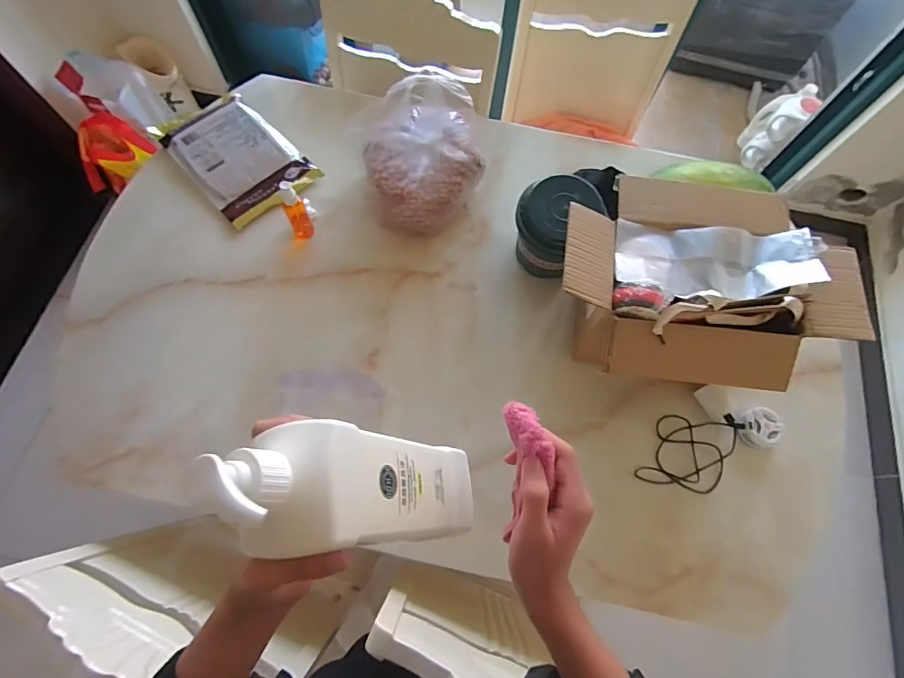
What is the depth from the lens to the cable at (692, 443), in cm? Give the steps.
Opposite edges: (634, 475), (745, 425)
Real span across the view ≈ 19.3 cm
Apparent span = √((745 − 634)² + (475 − 425)²) = 122 px
Focal length ≈ 450 px
Distance = focal length × real span ÷ apparent span = 450 × 19.3 ÷ 122 = 71.2 cm
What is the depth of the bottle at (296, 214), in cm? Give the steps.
Opposite edges: (284, 180), (308, 239)
Real span across the view ≈ 10.7 cm
Apparent span = √((308 − 284)² + (239 − 180)²) = 64 px
Distance = focal length × real span ÷ apparent span = 450 × 10.7 ÷ 64 = 75.2 cm
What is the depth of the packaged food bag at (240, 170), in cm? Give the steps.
Opposite edges: (198, 112), (281, 204)
Real span across the view ≈ 23.9 cm
Apparent span = √((281 − 198)² + (204 − 112)²) = 124 px
Distance = focal length × real span ÷ apparent span = 450 × 23.9 ÷ 124 = 86.7 cm
